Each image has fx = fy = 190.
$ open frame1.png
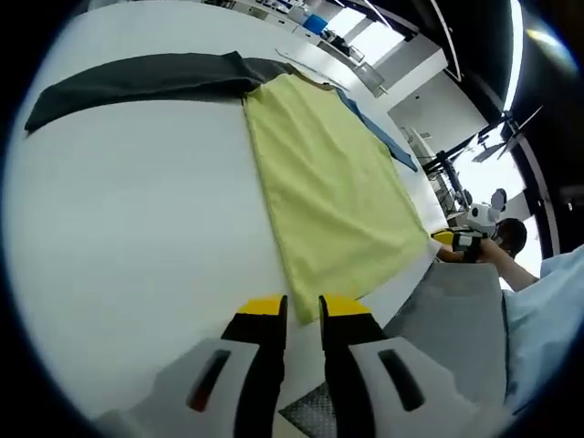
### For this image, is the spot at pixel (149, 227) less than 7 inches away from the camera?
Yes

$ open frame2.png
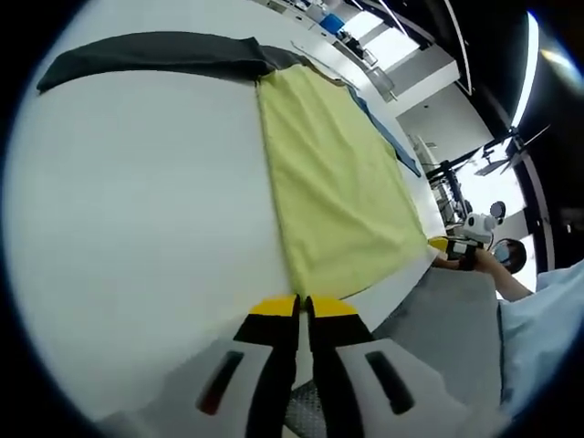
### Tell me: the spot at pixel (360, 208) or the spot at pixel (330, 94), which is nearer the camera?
The spot at pixel (360, 208)

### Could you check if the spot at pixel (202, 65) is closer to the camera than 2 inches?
No

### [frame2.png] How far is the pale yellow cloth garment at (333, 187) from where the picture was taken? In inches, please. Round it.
About 8 inches

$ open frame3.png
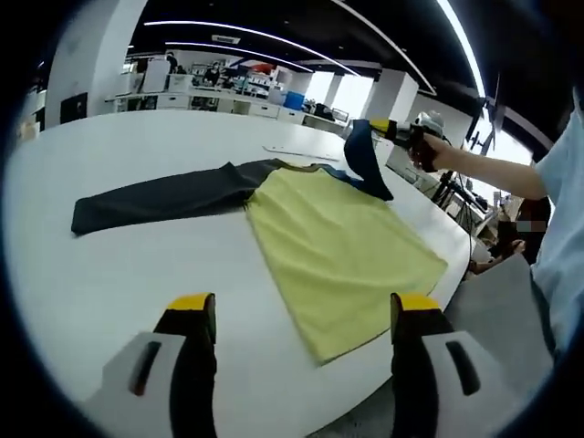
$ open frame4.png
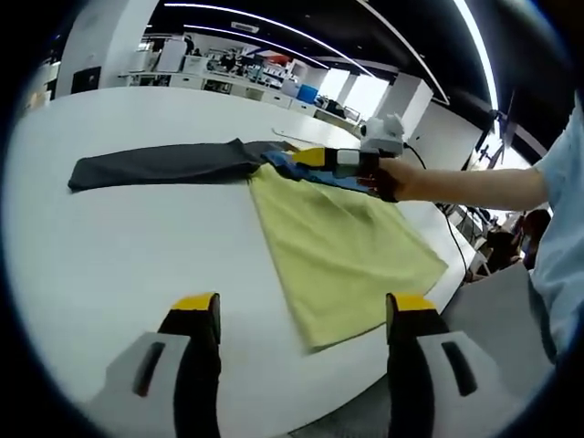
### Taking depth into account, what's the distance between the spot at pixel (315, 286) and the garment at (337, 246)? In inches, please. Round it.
About 3 inches

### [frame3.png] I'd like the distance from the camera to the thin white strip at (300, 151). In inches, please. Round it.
About 25 inches

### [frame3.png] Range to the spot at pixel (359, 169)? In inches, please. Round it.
About 18 inches

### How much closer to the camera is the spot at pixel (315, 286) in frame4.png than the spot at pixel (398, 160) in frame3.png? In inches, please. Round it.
177 inches

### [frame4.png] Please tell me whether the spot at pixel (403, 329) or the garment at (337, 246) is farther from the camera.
The garment at (337, 246)

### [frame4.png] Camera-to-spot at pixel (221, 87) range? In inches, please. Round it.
About 143 inches

